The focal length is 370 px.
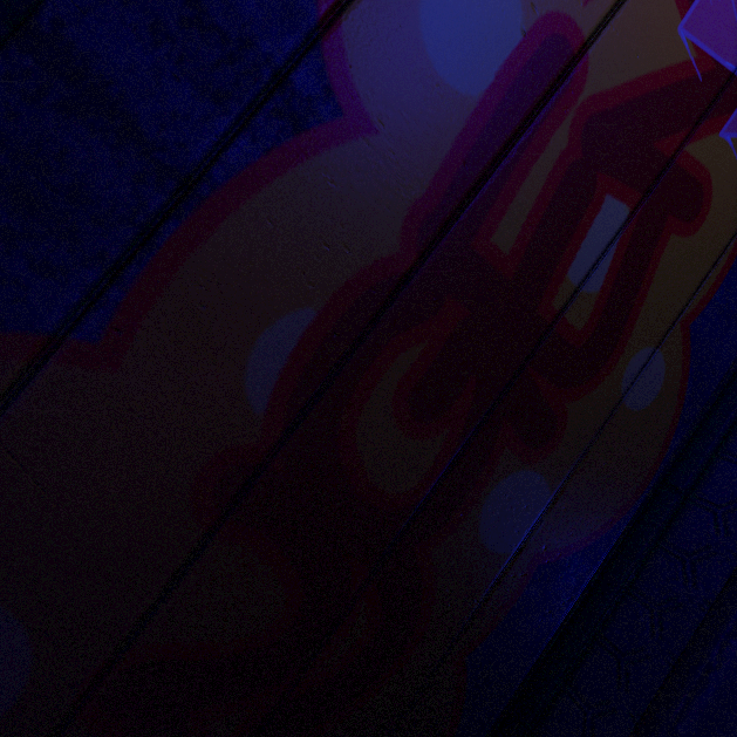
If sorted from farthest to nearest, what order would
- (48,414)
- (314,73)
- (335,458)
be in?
(335,458) → (314,73) → (48,414)

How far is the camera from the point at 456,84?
1625 millimetres

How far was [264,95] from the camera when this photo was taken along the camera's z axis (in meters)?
1.35

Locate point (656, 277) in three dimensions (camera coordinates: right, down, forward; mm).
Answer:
(1834, -580, 2393)

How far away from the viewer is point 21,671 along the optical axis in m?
1.43

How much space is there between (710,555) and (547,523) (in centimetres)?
115

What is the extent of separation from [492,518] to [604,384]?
43.8 inches

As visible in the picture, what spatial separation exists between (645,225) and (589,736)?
3.25 meters

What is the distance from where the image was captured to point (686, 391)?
2.78 m

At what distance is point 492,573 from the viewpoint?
237cm

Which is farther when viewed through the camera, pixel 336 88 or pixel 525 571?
pixel 525 571

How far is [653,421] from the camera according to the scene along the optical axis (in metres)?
2.70

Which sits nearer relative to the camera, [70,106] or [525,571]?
[70,106]

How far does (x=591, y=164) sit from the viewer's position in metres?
2.00

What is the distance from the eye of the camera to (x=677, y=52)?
6.81ft

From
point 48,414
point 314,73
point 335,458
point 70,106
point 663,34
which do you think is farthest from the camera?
point 663,34

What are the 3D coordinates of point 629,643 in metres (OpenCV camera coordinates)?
(1.78, 1.87, 2.56)

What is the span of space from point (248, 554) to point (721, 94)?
146 inches

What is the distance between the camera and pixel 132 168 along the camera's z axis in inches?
49.2

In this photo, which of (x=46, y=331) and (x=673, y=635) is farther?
(x=673, y=635)

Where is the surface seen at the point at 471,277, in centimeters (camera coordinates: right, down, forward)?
(51, -45, 186)

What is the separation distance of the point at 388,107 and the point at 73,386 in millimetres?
1605

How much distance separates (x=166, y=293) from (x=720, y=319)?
3597 millimetres
